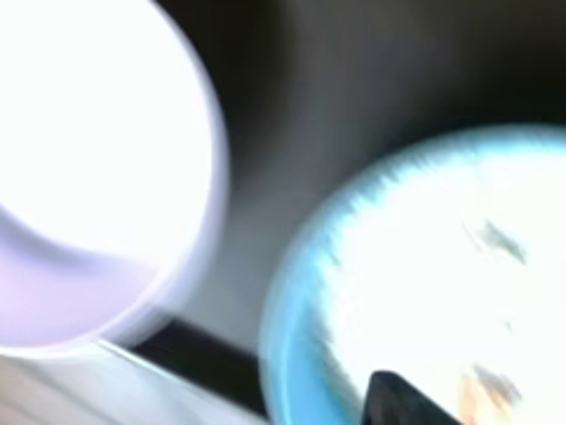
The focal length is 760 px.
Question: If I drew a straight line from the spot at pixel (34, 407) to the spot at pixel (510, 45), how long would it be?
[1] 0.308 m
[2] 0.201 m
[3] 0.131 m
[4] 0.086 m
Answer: 2

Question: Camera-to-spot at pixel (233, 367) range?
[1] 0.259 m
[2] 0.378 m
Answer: 1

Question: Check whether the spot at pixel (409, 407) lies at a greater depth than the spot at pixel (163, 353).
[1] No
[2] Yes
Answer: 1

